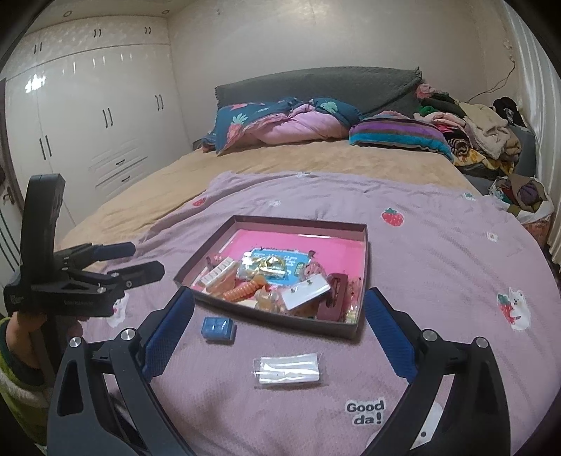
[INFO] camera range to the small blue box at [216, 328]: 0.27 m.
[INFO] measured distance the small blue box at [216, 328] to pixel [198, 72]: 2.96 m.
[INFO] pixel [99, 289] depth: 0.12 m.
[INFO] d(pixel [245, 63], pixel [114, 174]): 1.89 m.
[INFO] dist pixel [347, 355] to pixel [351, 168]: 0.72 m.
[INFO] depth at pixel [198, 72]: 2.07 m.
[INFO] which nearer pixel [114, 174] vs pixel [184, 94]: Pixel [114, 174].
[INFO] camera-to-pixel [351, 168] distance: 0.79 m.
